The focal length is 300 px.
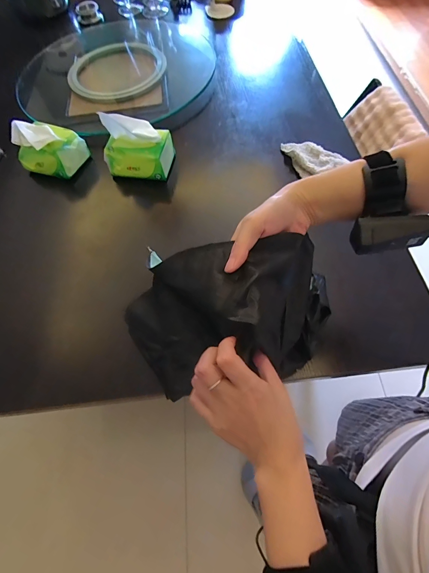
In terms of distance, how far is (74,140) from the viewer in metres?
0.693

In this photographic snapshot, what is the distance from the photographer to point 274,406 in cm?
26.8

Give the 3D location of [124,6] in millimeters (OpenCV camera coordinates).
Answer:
(-359, -1117, 1195)

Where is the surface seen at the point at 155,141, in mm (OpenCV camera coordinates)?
(-128, -316, 653)

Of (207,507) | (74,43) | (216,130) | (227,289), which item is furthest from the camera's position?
(74,43)

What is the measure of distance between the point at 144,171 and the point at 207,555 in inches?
49.20

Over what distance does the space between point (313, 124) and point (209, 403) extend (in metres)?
0.775

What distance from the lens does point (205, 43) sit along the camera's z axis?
1.014 metres

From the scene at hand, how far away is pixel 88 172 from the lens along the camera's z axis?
2.512 feet

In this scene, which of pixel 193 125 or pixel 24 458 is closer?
pixel 193 125

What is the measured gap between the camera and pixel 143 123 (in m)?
0.646

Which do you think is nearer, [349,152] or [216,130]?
[349,152]

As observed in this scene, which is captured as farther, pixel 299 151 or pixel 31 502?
pixel 31 502

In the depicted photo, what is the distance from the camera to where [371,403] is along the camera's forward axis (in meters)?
0.606

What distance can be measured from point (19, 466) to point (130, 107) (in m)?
1.424

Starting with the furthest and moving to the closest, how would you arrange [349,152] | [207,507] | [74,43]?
1. [74,43]
2. [207,507]
3. [349,152]

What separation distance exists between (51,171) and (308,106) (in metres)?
0.698

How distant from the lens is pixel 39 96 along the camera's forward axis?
4.727 feet

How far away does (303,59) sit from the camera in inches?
37.11

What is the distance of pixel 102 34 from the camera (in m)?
1.303

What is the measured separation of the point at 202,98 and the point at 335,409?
111.6 cm

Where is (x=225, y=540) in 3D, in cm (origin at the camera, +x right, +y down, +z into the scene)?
(3.9, 92.1, 108.2)

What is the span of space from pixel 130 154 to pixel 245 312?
52.8 centimetres
